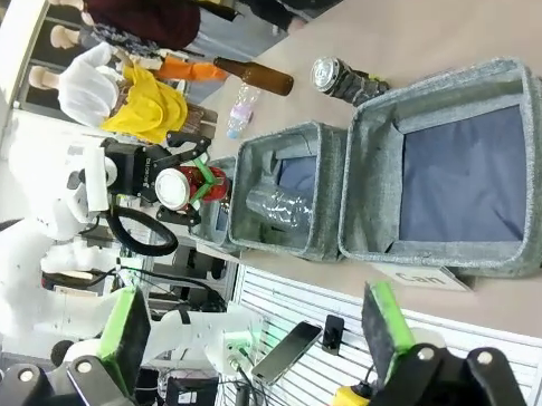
### For pixel [455, 298] and pixel [151, 97], which is farther from the camera?
pixel [151, 97]

### Checking: how far is pixel [148, 71] from my camera right now?
253.9 cm

### farther from camera: pixel [286, 201] than pixel [258, 296]?
no

### what is distance of pixel [465, 303] to the camera
44.7 cm

